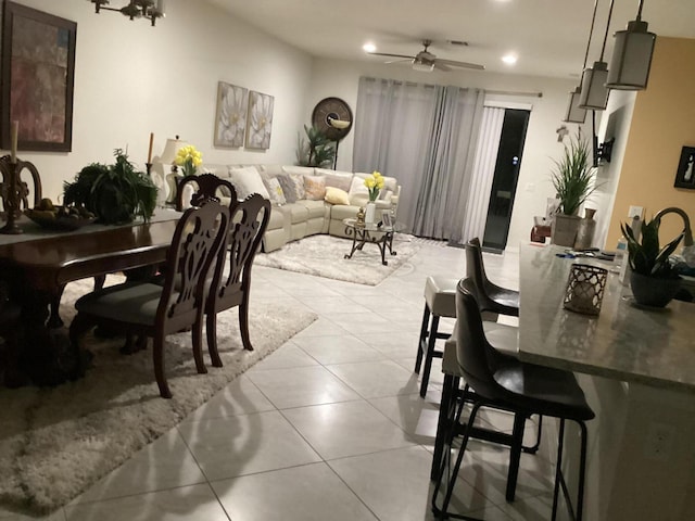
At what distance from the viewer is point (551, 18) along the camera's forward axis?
4.89 m

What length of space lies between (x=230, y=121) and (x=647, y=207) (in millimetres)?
4698

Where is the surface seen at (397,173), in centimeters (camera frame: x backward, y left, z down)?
(-895, -81, -140)

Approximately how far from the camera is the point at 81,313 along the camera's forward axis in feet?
8.69

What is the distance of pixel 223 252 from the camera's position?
9.65ft

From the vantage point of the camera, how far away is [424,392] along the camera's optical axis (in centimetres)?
311

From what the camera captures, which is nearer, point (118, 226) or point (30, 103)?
point (118, 226)

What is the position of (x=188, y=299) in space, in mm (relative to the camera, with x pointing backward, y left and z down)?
(-2785, 790, 191)

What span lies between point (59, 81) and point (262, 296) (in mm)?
2271

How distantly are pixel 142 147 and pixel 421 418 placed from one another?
13.0 feet

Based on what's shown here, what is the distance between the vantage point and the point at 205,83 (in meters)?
6.27

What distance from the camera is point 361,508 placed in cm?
207

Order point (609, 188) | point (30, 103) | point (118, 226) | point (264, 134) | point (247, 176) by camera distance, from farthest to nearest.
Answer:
point (264, 134) → point (247, 176) → point (609, 188) → point (30, 103) → point (118, 226)

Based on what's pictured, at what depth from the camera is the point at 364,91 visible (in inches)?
351

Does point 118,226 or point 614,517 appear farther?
point 118,226

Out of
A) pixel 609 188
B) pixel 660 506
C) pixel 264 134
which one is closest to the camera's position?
pixel 660 506

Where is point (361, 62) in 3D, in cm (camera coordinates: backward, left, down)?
(-897, -22, -317)

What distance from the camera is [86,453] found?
2.13 meters

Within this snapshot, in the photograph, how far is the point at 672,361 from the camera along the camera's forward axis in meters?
1.46

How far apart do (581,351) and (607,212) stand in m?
3.75

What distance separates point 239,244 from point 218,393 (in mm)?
793

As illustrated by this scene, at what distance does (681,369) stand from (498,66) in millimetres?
7095

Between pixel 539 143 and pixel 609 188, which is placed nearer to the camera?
pixel 609 188
